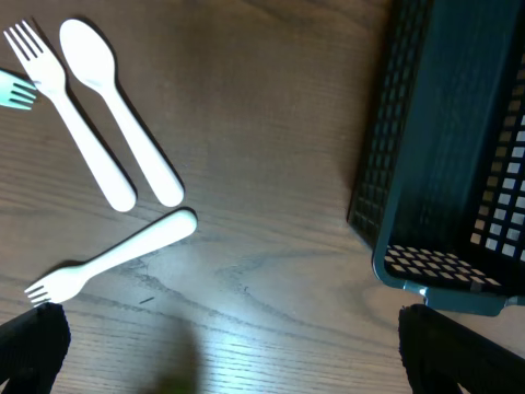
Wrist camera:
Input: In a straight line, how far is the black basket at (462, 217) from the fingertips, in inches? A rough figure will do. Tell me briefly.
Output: The Euclidean distance from the gripper fingertips to the black basket at (462, 217) is 12 inches.
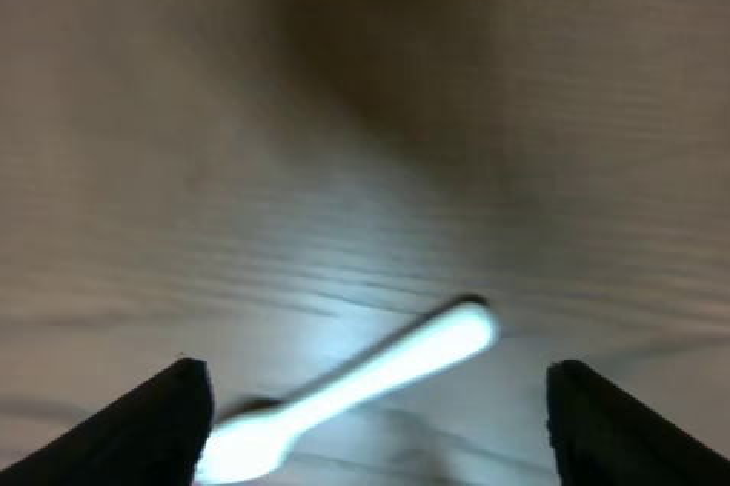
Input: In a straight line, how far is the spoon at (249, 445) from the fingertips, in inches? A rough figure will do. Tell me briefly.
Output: The Euclidean distance from the gripper fingertips to the spoon at (249, 445) is 6 inches.
